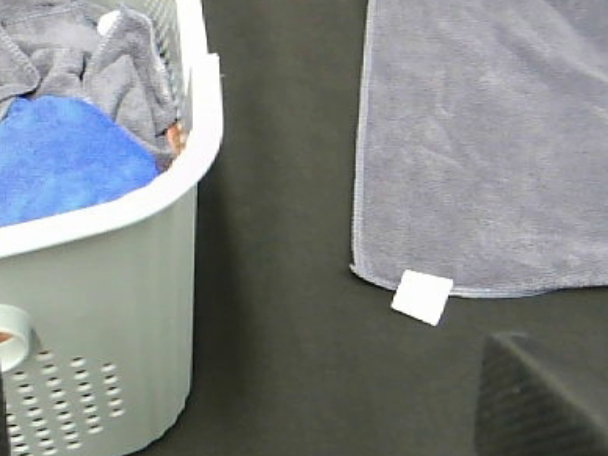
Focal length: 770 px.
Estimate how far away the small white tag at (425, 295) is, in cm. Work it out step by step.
True size ≈ 2.7 cm
Endpoints: (398, 285), (445, 303)
Apparent size = √((445 − 398)² + (303 − 285)²) = 50 px
Depth = focal length × true size / apparent size = 770 × 2.7 / 50 = 41.6 cm
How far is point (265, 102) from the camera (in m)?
0.537
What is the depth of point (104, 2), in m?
0.566
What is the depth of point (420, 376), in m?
0.403
